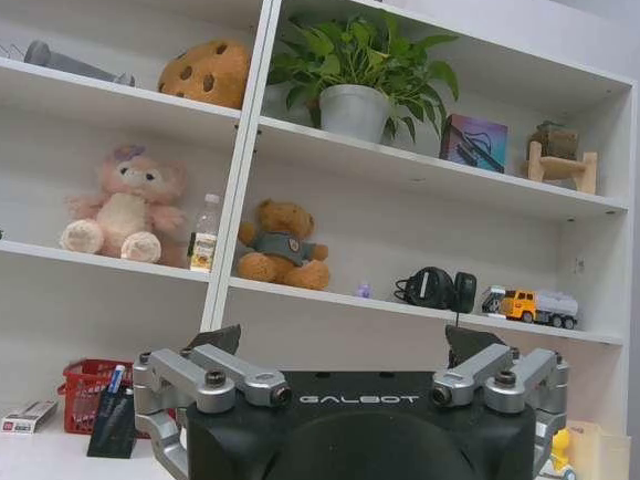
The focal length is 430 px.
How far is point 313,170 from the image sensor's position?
1.172 meters

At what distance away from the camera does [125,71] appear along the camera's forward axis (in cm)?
110.3

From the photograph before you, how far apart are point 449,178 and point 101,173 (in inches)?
32.36

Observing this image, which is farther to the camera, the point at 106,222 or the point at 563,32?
the point at 563,32

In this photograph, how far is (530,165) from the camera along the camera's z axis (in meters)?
1.149

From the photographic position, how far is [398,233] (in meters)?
1.213

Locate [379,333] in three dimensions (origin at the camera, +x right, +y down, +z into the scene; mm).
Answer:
(160, 250, 1167)

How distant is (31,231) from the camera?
3.333 feet

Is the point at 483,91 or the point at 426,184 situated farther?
the point at 483,91

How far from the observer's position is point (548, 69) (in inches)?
44.52

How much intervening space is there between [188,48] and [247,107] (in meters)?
0.381

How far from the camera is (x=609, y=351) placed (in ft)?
3.568

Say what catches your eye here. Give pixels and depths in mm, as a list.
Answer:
- blue pen [113, 382]: 820 mm

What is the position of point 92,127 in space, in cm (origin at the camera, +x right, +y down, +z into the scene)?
(-56.4, -27.8, 106.6)

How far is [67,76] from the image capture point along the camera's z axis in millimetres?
840

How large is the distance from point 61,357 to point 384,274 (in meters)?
0.816

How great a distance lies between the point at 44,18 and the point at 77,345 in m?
0.816

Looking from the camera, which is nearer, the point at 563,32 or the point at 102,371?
the point at 102,371
